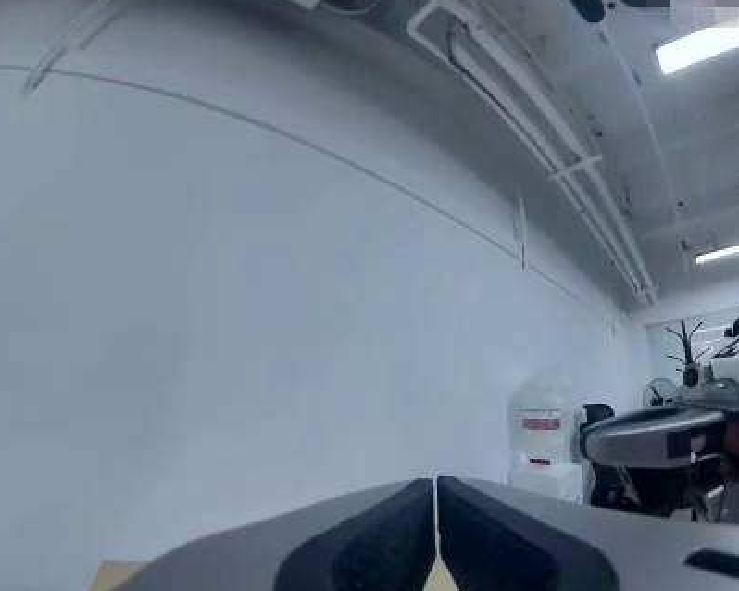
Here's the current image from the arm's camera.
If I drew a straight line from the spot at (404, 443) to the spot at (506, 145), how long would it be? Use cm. Around 252.4 centimeters
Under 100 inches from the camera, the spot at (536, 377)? Yes
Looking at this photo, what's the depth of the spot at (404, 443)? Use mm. Around 908 millimeters
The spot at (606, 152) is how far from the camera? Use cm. Around 225.4 centimeters
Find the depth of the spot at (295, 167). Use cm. Around 103.6 centimeters
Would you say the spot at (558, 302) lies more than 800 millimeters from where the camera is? Yes
